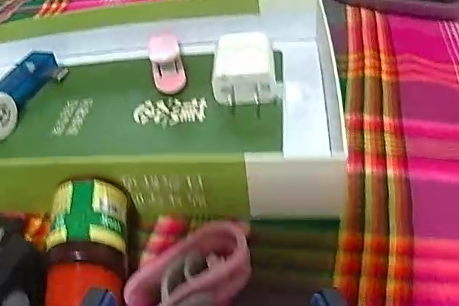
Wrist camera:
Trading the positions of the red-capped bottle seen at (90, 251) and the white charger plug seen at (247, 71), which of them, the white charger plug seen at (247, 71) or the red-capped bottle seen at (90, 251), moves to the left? the white charger plug
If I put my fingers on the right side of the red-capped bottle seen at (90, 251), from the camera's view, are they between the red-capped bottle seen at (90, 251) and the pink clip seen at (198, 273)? yes
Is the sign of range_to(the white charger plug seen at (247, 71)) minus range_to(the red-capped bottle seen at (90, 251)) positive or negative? positive
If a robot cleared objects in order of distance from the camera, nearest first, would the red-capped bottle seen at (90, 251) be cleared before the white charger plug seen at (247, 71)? yes
